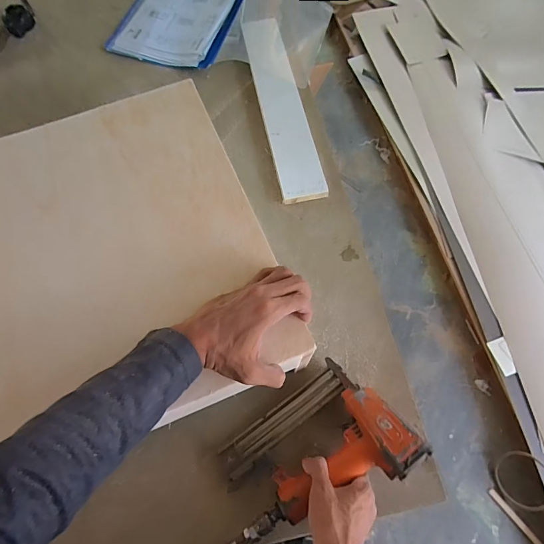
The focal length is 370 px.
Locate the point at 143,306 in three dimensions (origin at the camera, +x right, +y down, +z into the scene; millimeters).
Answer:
(-150, 41, 434)

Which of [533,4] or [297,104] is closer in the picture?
[297,104]

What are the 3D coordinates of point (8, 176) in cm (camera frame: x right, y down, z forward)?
(-34.5, -12.5, 48.8)

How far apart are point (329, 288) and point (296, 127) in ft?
1.033

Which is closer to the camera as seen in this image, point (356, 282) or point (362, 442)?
point (362, 442)

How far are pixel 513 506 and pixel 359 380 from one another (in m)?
1.010

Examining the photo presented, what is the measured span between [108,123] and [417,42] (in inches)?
67.37

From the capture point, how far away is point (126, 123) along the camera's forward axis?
529 millimetres

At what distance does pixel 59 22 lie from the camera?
2.674ft

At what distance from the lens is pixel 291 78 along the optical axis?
74.6 centimetres

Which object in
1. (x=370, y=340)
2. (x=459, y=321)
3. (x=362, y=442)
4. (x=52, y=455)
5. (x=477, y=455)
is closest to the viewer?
(x=52, y=455)

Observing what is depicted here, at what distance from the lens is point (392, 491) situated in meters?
0.506

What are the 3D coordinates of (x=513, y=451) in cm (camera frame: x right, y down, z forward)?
(76.5, 57.1, 118.2)

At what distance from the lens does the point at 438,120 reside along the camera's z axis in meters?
1.580

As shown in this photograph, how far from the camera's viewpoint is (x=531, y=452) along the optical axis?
1154mm

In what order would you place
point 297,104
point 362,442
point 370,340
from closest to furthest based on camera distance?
1. point 362,442
2. point 370,340
3. point 297,104

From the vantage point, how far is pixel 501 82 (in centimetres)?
170.2

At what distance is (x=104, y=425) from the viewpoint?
0.307 m

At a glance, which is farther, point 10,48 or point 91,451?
point 10,48

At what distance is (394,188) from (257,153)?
3.374ft

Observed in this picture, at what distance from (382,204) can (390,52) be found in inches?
29.58

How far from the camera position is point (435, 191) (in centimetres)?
150.0

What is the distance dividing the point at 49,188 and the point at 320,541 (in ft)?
1.741
